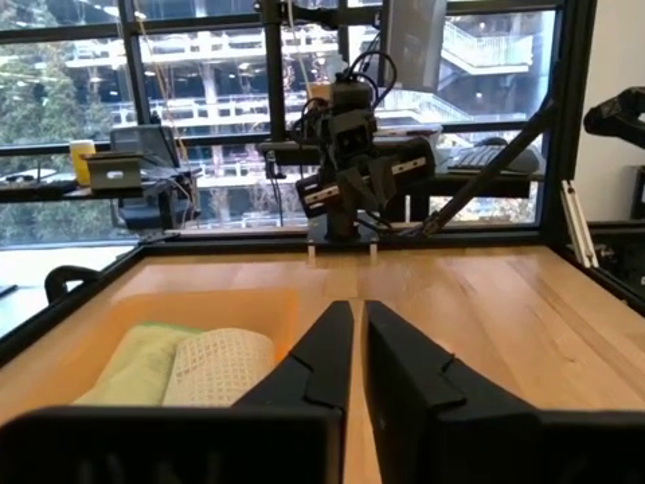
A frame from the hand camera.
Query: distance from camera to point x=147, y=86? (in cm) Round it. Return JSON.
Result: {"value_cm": 278}
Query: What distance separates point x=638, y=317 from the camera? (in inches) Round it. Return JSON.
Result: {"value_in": 19}
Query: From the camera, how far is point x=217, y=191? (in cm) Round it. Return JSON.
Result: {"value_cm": 296}
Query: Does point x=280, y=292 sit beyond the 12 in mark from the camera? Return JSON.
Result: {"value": true}
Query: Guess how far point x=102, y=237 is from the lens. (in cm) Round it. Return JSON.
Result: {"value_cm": 309}
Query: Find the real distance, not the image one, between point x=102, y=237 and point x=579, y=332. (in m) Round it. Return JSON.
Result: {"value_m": 3.22}
